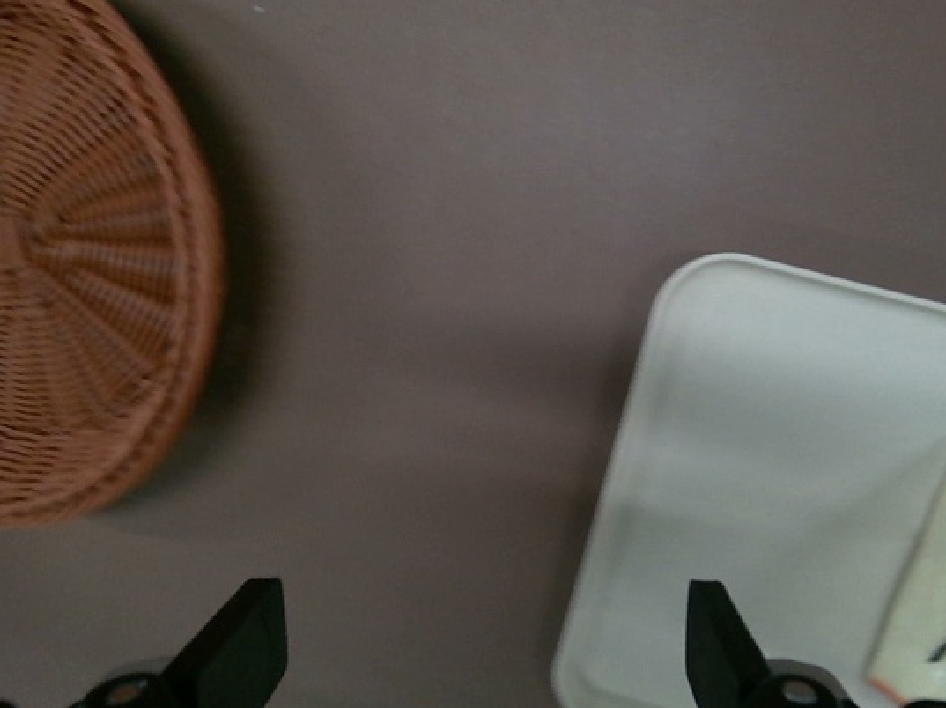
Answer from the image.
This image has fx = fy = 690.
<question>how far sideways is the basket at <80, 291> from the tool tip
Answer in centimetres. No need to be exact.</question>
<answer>left by 23 centimetres</answer>
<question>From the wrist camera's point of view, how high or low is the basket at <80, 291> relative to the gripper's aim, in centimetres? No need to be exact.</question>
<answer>up by 6 centimetres</answer>
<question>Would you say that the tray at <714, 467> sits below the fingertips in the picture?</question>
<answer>no</answer>
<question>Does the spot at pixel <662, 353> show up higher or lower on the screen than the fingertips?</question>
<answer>higher</answer>
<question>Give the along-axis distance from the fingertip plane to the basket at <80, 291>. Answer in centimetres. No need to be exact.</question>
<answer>21 centimetres</answer>
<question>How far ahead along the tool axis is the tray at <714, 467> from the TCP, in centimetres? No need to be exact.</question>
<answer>18 centimetres</answer>
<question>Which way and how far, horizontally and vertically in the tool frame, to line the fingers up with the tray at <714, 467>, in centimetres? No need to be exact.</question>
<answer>right by 10 centimetres; down by 3 centimetres</answer>
